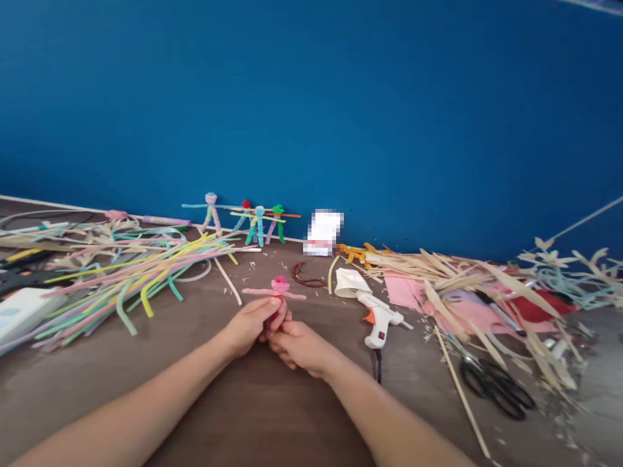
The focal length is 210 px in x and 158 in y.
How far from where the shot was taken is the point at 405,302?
0.47m

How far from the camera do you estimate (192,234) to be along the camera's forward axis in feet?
1.69

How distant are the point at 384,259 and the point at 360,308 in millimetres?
195

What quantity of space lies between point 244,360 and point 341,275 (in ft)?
0.87

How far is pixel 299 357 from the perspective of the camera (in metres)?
0.27

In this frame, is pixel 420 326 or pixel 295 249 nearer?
pixel 420 326

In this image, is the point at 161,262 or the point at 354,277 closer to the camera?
the point at 161,262

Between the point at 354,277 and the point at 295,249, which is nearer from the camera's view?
the point at 354,277

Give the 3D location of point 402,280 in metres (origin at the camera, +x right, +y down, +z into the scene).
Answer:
(0.222, 0.153, 0.537)

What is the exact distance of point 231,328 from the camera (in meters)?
0.27

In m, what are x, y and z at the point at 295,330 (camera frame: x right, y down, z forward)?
(-0.024, 0.181, 0.296)

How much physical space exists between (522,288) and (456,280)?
12.5cm

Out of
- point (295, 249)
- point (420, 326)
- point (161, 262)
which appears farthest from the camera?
point (295, 249)

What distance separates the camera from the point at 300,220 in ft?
1.74

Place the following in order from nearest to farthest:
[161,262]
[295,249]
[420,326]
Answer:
1. [161,262]
2. [420,326]
3. [295,249]

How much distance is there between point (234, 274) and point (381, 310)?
1.003 feet

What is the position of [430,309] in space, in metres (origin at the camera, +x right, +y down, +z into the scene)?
(0.249, 0.212, 0.462)

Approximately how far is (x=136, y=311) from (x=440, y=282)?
624 mm

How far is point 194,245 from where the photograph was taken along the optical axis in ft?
1.43

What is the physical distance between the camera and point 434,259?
59.3 centimetres

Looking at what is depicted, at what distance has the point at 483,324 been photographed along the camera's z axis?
458mm

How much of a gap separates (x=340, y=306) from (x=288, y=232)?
0.25m

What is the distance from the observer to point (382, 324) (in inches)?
15.43
